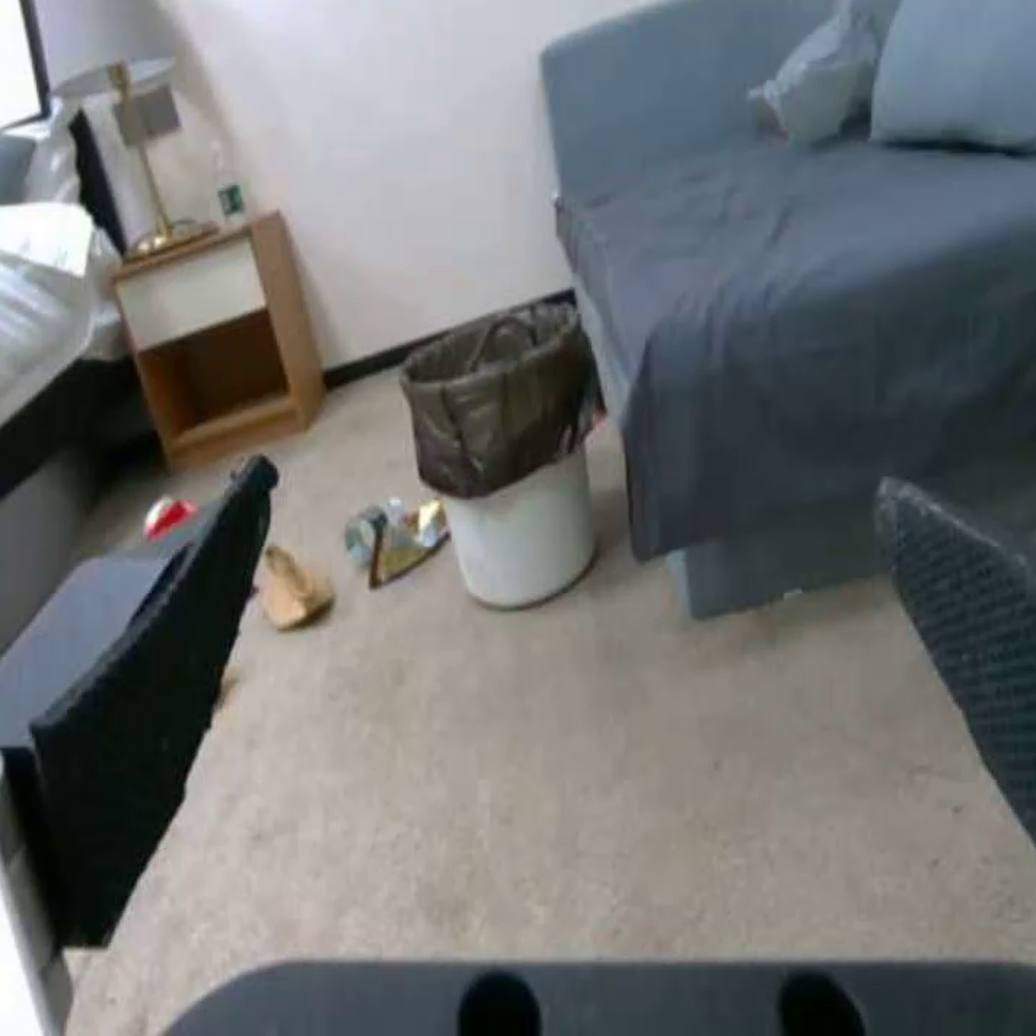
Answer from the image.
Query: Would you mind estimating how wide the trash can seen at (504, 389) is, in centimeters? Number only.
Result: 21.5
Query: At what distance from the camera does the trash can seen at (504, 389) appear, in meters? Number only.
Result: 0.867
